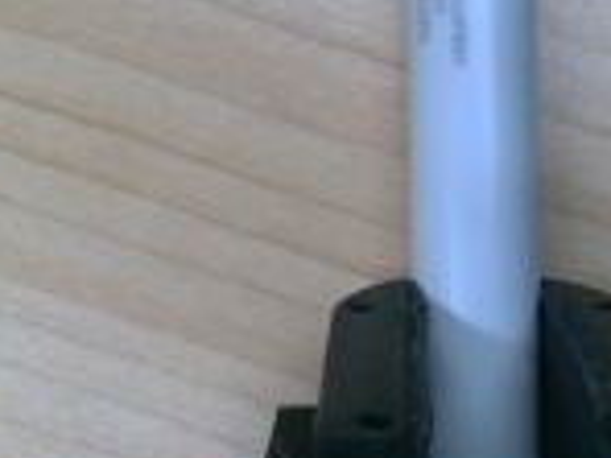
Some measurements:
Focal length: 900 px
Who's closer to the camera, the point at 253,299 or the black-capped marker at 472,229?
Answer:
The black-capped marker at 472,229 is in front.
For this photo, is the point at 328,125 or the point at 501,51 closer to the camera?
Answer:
the point at 501,51
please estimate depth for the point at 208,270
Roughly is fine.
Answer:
About 114 millimeters.
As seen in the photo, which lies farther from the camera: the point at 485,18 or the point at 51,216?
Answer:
It's the point at 51,216.
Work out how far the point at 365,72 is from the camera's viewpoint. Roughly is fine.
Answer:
The point at 365,72 sits about 114 millimeters away.
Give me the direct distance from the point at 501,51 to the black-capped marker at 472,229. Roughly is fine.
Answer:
Looks like 17 millimeters.
